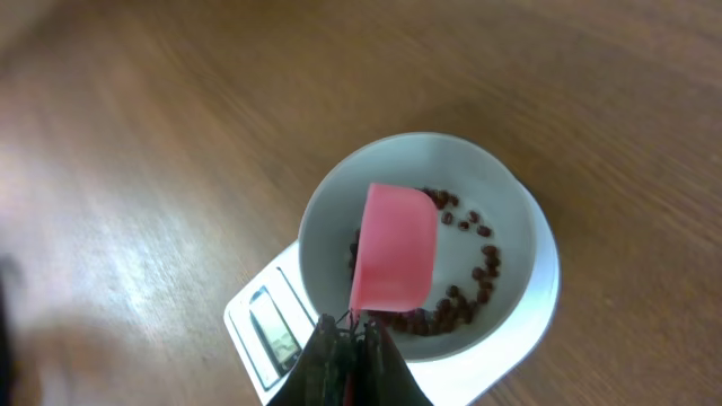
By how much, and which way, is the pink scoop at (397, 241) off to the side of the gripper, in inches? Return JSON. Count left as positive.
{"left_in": -0.4}
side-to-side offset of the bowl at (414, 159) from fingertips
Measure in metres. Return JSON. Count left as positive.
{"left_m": -0.033}
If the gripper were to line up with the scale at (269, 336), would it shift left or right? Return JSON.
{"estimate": "left"}
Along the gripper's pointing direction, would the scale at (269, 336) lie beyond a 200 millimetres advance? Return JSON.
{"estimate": false}
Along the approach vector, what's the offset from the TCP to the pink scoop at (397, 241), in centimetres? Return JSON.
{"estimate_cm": 1.9}
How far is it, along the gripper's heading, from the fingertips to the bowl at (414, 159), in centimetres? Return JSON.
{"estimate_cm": 13.7}
